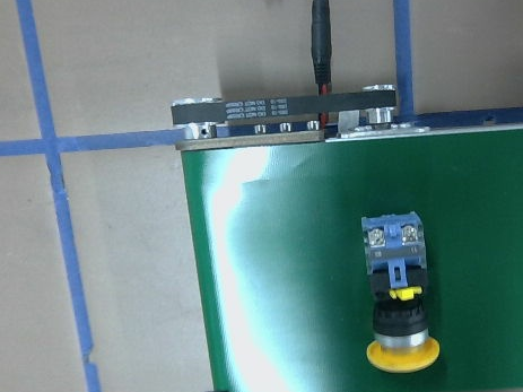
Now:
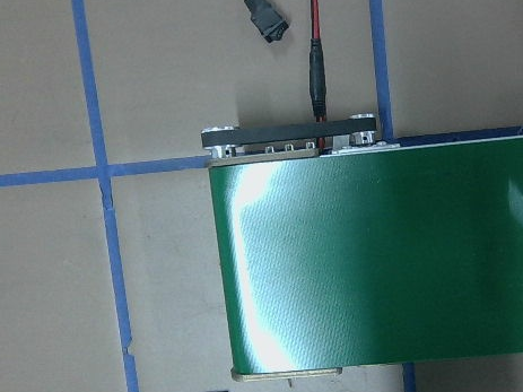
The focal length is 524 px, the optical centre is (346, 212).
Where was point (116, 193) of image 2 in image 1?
[68, 173]
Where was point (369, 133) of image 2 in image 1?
[387, 110]
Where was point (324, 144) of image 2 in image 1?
[328, 119]
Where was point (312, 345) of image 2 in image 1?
[311, 372]
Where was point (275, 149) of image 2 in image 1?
[267, 129]
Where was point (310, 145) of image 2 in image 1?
[312, 125]
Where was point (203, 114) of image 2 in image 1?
[176, 77]
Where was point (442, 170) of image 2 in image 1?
[482, 162]
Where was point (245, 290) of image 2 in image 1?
[228, 306]
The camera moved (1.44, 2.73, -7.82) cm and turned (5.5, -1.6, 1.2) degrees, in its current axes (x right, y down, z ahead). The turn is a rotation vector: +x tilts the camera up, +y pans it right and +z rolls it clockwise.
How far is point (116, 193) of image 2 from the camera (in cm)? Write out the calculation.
Same point in image 1: (68, 173)
Lens distortion: small
Corrected for the turn = (68, 173) rotated by (-5.5, 1.6, -1.2) degrees = (87, 229)
Parallax in y = 229 - 193 = 36 px
Pixels from centre = 229 - 212 = 17 px
Depth = (focal length * move down - pixels from centre * move ahead) / parallax = (524 * 2.73 - 17 * (-7.82)) / 36 = (1430.52 - (-132.94)) / 36 = 1563.46 / 36 = 43.4 cm
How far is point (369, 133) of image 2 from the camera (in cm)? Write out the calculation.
Same point in image 1: (387, 110)
Lens distortion: small
Corrected for the turn = (387, 110) rotated by (-5.5, 1.6, -1.2) degrees = (399, 160)
Parallax in x = 399 - 369 = 30 px
Pixels from centre = 399 - 346 = 53 px
Depth = (focal length * move right - pixels from centre * move ahead) / parallax = (524 * 1.44 - 53 * (-7.82)) / 30 = (754.56 - (-414.46)) / 30 = 1169.02 / 30 = 39.0 cm
